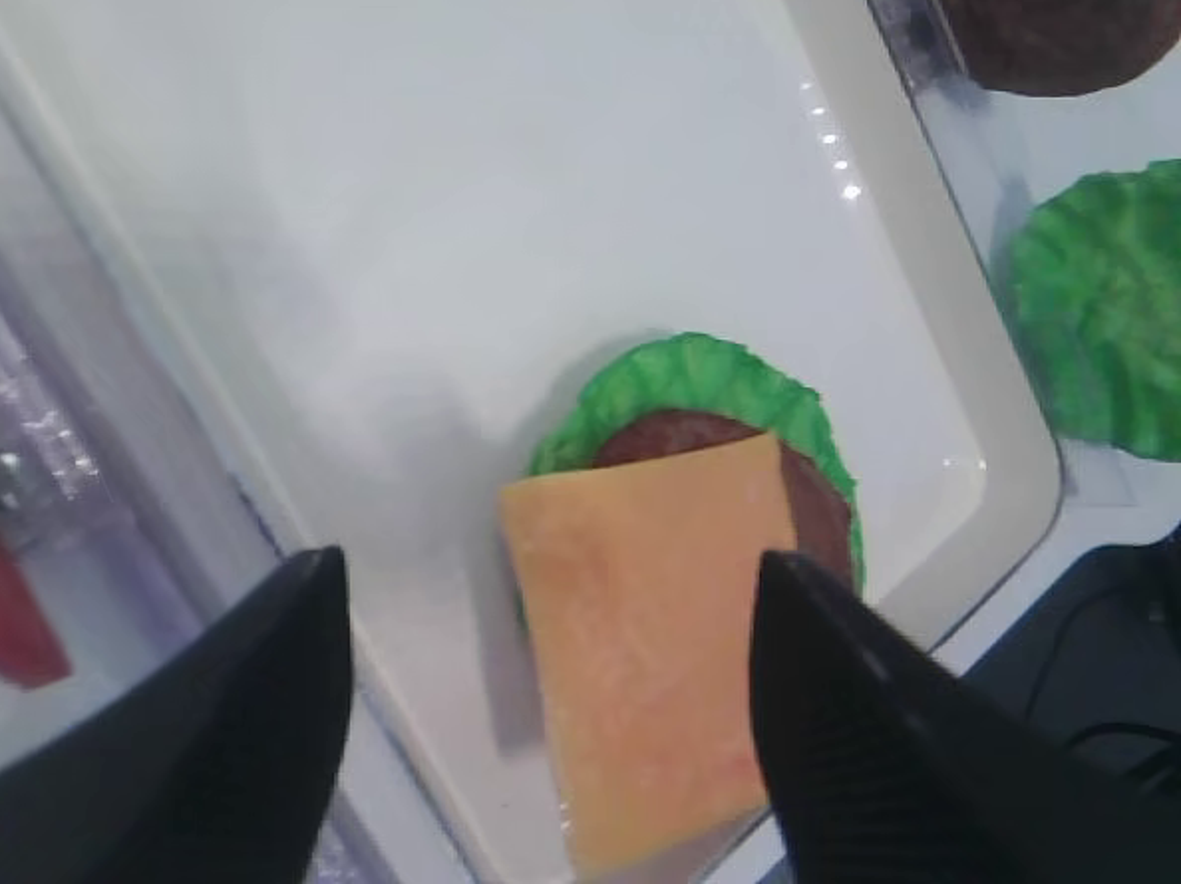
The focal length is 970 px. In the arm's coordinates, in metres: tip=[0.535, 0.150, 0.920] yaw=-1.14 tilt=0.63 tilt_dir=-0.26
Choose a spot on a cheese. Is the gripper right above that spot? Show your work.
Cheese: at (635, 557)
Going straight down, the gripper lands at: (311, 525)
Gap right in the image ≈ 0.067 m
Gap up in the image ≈ -0.008 m
Image right, in the arm's axes = (cos(yaw), sin(yaw)) = (cos(-1.14), sin(-1.14)) = (0.418, -0.909)
Image up, in the arm's axes = (-sin(yaw), cos(yaw)) = (0.909, 0.418)
Move = gap right * image right + gap up * image up = 0.067 * (0.418, -0.909) + (-0.008) * (0.909, 0.418) = (0.021, -0.064) m
New position = tip + move = (0.535, 0.150) + (0.021, -0.064) = (0.556, 0.086) m
Length of the move = sqrt(0.021^2 + (-0.064)^2) = 0.067 m
Lined up (within 0.02 m)? 0.067 >= 0.02, so no
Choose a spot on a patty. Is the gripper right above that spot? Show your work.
Patty: at (667, 432)
Going straight down, the gripper lands at: (311, 525)
Gap right in the image ≈ 0.082 m
Gap up in the image ≈ 0.023 m
Image right, in the arm's axes = (cos(yaw), sin(yaw)) = (cos(-1.14), sin(-1.14)) = (0.418, -0.909)
Image up, in the arm's axes = (-sin(yaw), cos(yaw)) = (0.909, 0.418)
Move = gap right * image right + gap up * image up = 0.082 * (0.418, -0.909) + 0.023 * (0.909, 0.418) = (0.055, -0.065) m
New position = tip + move = (0.535, 0.150) + (0.055, -0.065) = (0.590, 0.085) m
Length of the move = sqrt(0.055^2 + (-0.065)^2) = 0.085 m
Lined up (within 0.02 m)? 0.085 >= 0.02, so no
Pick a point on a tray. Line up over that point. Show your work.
Tray: at (392, 179)
Going straight down, the gripper lands at: (311, 525)
Gap right in the image ≈ 0.021 m
Gap up in the image ≈ 0.093 m
Image right, in the arm's axes = (cos(yaw), sin(yaw)) = (cos(-1.14), sin(-1.14)) = (0.418, -0.909)
Image up, in the arm's axes = (-sin(yaw), cos(yaw)) = (0.909, 0.418)
Move = gap right * image right + gap up * image up = 0.021 * (0.418, -0.909) + 0.093 * (0.909, 0.418) = (0.093, 0.020) m
New position = tip + move = (0.535, 0.150) + (0.093, 0.020) = (0.628, 0.170) m
Length of the move = sqrt(0.093^2 + 0.020^2) = 0.095 m
Lined up before the move (within 0.02 m)? 0.095 >= 0.02, so no
